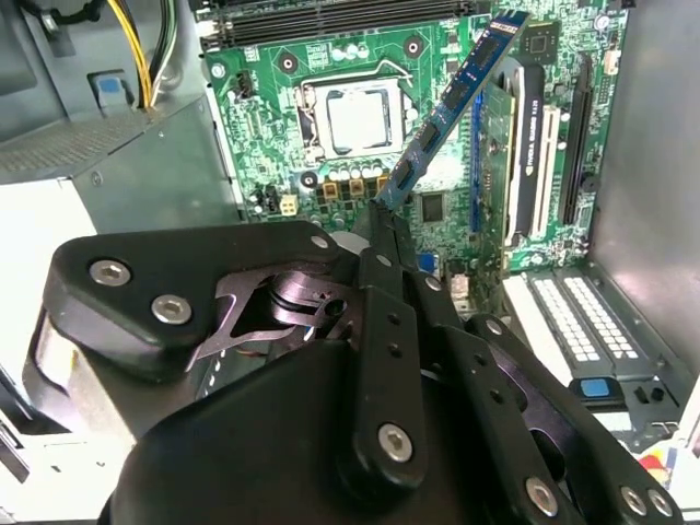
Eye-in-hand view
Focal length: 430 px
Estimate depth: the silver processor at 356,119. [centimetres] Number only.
27.0
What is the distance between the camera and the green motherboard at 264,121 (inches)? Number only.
11.0
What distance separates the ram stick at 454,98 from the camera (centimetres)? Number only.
17.1
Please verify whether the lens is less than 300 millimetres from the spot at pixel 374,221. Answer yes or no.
yes
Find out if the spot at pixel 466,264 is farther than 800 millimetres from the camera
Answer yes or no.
no
